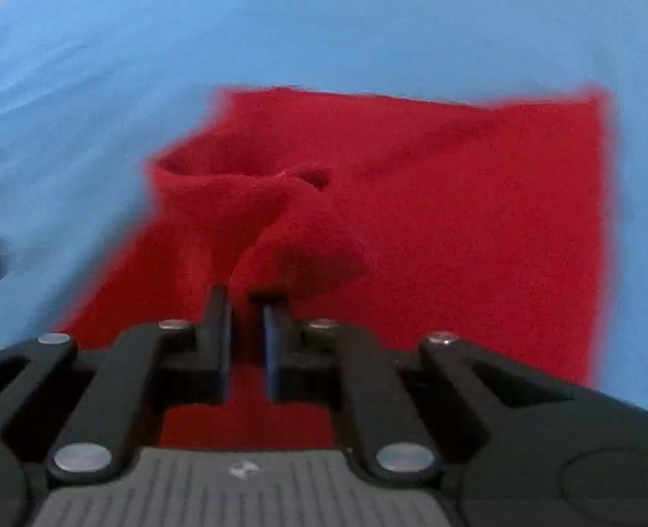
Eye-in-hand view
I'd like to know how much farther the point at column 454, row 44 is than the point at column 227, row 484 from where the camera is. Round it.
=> About 13 in
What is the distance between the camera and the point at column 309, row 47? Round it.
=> About 16 in
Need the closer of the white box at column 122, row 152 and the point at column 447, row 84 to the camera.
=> This image doesn't seem to have a white box in it.
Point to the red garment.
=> column 455, row 217
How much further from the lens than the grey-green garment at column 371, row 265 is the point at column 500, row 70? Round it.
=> I don't see a grey-green garment.
